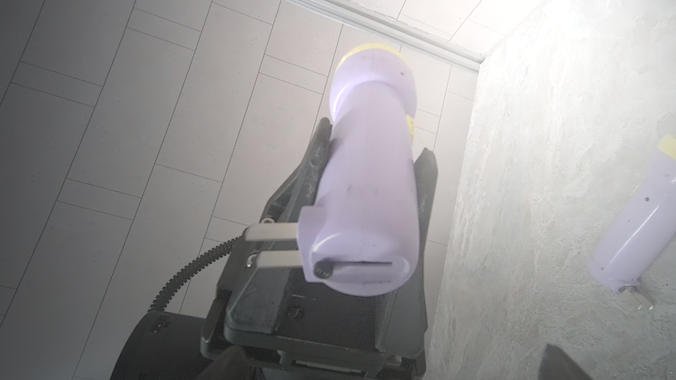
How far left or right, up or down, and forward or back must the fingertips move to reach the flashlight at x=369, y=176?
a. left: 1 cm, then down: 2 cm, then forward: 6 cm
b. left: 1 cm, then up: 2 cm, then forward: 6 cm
b
